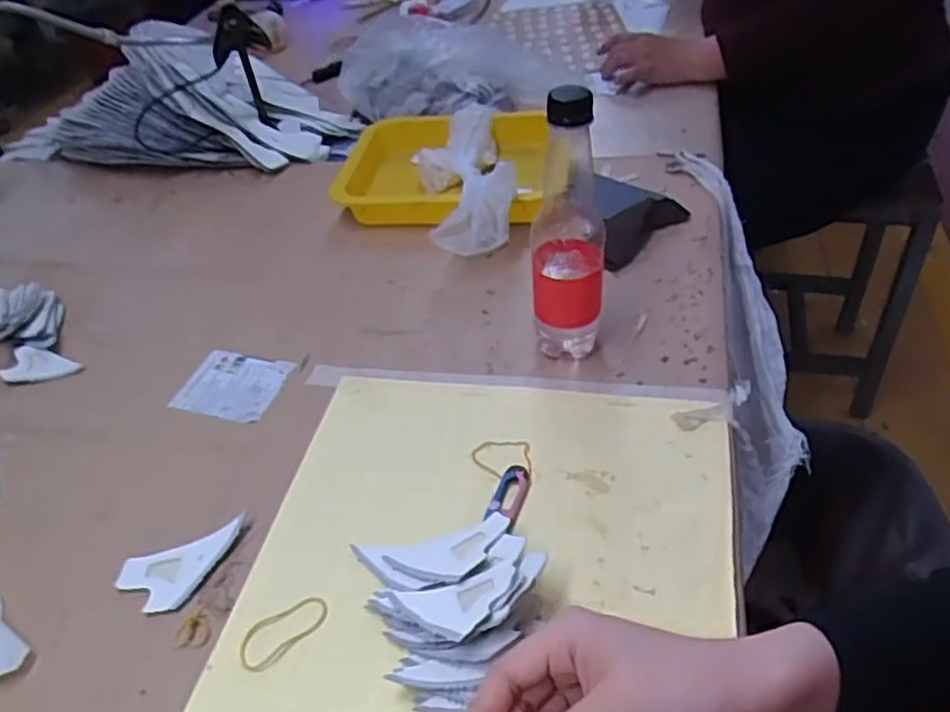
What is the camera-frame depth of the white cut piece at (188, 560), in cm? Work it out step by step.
Opposite edges: (114, 585), (239, 534)
Real span across the line of sight ≈ 9.3 cm
Span in the image = √((239 - 114)² + (585 - 534)²) = 135 px
Focal length ≈ 730 px
Depth = focal length · real span / span in the image = 730 · 9.3 / 135 = 50.3 cm
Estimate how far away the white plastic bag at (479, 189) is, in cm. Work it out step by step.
Opposite edges: (457, 111), (488, 253)
Real span across the line of sight ≈ 15.7 cm
Span in the image = √((488 - 457)² + (253 - 111)²) = 145 px
Depth = focal length · real span / span in the image = 730 · 15.7 / 145 = 79.0 cm
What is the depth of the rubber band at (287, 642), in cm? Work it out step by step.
Opposite edges: (241, 665), (323, 599)
Real span across the line of sight ≈ 6.7 cm
Span in the image = √((323 - 241)² + (665 - 599)²) = 105 px
Depth = focal length · real span / span in the image = 730 · 6.7 / 105 = 46.6 cm
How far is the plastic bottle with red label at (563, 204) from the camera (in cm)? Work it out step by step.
Opposite edges: (568, 85), (566, 355)
Real span across the line of sight ≈ 20.7 cm
Span in the image = √((568 - 566)² + (355 - 85)²) = 270 px
Depth = focal length · real span / span in the image = 730 · 20.7 / 270 = 56.0 cm
